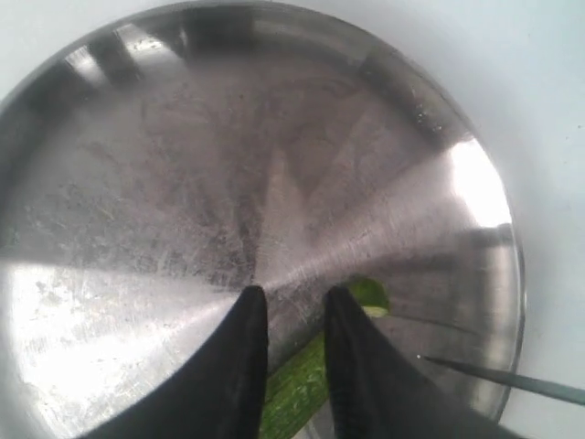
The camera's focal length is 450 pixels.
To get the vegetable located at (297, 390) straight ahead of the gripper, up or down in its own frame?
Down
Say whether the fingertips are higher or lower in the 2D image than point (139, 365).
Higher
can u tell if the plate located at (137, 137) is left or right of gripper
Left
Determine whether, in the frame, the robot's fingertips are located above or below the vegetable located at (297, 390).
Above
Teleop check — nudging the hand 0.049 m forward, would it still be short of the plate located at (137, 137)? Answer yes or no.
Yes
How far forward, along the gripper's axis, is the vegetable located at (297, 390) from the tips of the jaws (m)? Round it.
0.05 m
